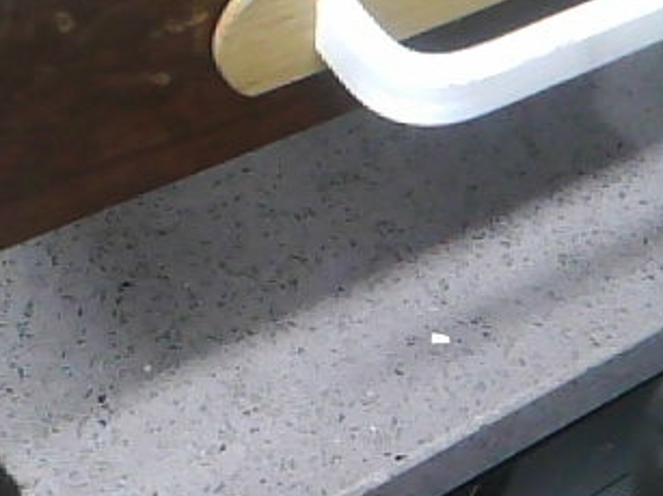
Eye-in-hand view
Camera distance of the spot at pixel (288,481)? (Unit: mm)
298 mm
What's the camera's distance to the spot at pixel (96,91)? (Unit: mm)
188 mm
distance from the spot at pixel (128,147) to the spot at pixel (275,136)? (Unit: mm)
33 mm
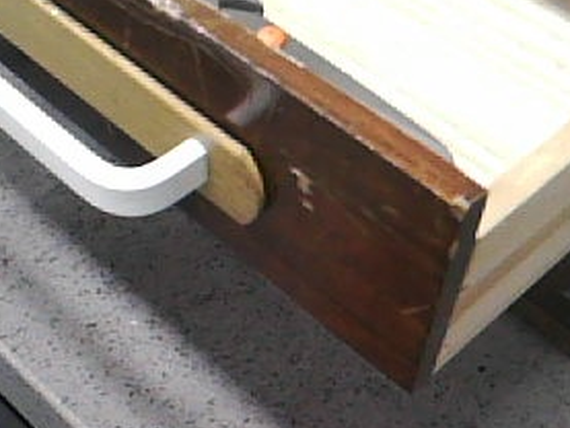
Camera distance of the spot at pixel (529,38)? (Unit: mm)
371 mm
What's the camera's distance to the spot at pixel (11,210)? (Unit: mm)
462 mm
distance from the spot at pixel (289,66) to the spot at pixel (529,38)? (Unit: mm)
151 mm
